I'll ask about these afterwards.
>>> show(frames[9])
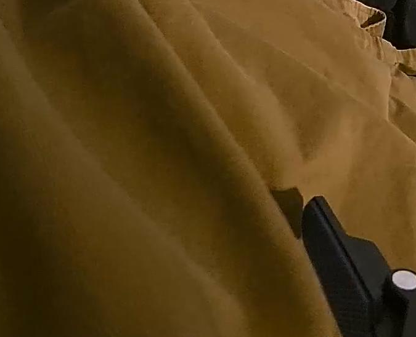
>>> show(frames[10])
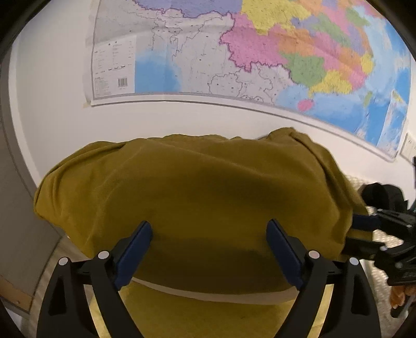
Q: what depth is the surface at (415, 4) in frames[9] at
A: 0.326 meters
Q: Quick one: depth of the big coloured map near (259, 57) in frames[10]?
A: 0.206 meters
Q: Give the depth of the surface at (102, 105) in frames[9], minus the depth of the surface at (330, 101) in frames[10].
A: -0.126 meters
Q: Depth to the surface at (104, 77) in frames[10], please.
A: 0.235 meters
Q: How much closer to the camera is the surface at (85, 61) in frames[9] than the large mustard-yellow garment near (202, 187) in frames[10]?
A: 0.045 meters
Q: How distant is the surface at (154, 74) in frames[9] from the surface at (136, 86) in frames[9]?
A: 0.006 meters
